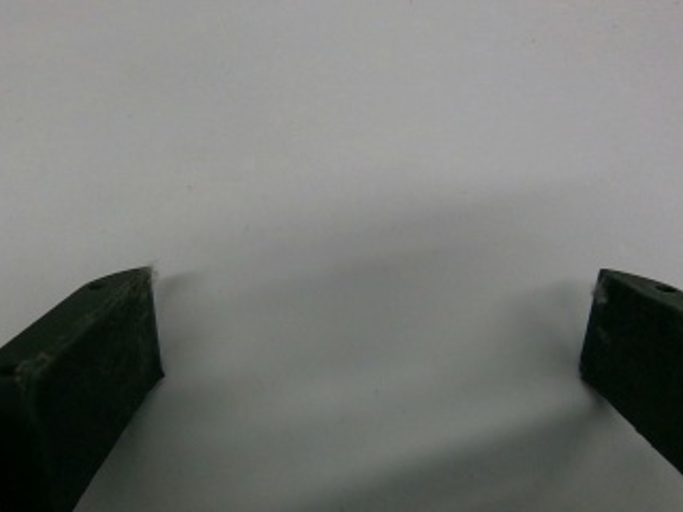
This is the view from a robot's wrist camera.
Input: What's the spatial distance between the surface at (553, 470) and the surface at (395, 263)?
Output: 53 mm
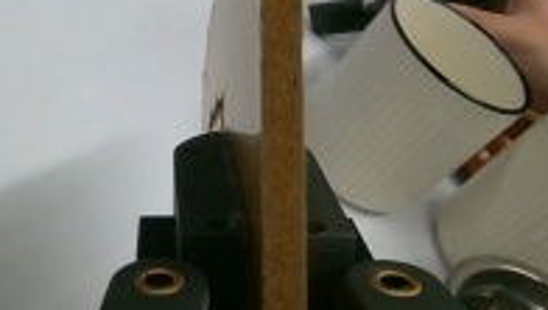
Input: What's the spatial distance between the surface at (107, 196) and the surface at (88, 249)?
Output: 31 mm
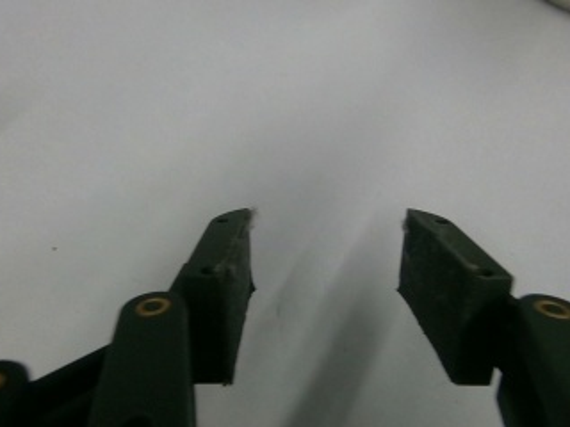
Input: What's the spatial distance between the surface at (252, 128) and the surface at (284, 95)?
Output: 20 mm
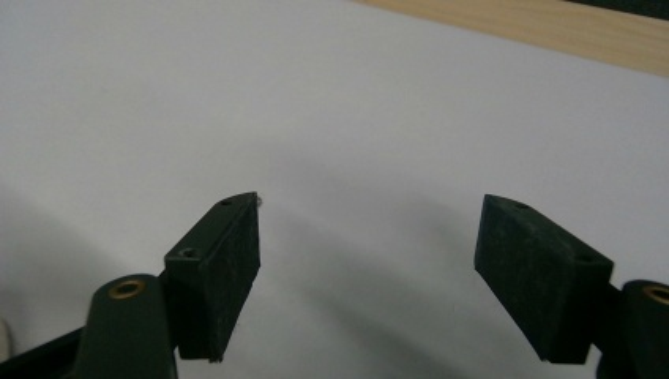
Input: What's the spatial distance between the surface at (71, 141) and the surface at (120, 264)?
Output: 83 mm
